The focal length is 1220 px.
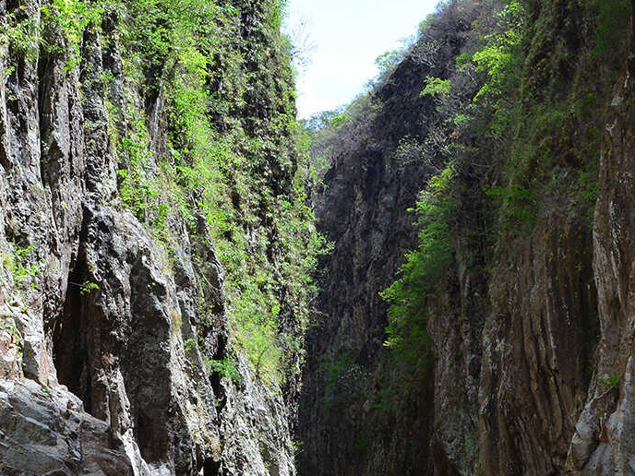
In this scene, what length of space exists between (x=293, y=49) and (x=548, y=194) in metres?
25.9

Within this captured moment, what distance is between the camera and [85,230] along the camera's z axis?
77.3 feet

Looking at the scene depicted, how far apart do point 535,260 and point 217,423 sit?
29.8 feet

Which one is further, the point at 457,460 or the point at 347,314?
the point at 347,314

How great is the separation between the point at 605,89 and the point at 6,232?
11.9m

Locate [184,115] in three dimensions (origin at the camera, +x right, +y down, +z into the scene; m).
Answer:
(-3.54, -3.23, 32.47)

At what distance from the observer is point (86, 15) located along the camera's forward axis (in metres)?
24.0

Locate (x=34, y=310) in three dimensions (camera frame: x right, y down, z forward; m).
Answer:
(-4.55, 1.17, 19.44)

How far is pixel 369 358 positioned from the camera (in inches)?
1983

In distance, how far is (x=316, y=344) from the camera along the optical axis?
2142 inches

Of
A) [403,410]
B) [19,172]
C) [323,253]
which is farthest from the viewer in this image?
[323,253]

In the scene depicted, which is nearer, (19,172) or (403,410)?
(19,172)

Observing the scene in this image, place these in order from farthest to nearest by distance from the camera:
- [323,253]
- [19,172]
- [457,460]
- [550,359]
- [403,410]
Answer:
[323,253] → [403,410] → [457,460] → [550,359] → [19,172]

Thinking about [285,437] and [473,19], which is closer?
[285,437]

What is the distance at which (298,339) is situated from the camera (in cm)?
4682

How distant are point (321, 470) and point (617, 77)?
30.7 meters

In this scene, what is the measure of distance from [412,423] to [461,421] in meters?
7.31

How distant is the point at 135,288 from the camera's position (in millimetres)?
25056

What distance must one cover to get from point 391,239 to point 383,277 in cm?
164

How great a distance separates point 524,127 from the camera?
30.3 m

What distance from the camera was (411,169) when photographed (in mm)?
51454

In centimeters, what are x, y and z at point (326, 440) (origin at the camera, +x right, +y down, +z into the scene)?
(36, 838, 4987)

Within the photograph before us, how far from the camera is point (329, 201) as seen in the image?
58.8 m
